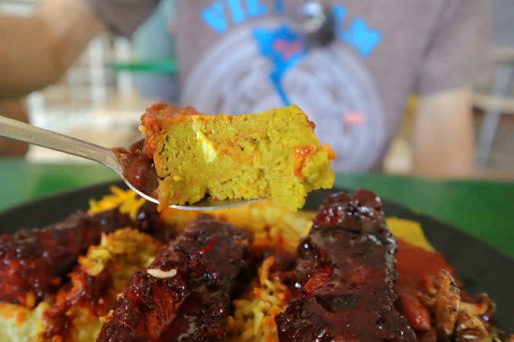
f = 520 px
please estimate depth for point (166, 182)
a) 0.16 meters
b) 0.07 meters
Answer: a)
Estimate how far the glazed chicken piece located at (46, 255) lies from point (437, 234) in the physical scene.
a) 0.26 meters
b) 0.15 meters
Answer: b)
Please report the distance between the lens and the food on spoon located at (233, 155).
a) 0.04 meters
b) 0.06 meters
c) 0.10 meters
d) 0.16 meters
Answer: d)
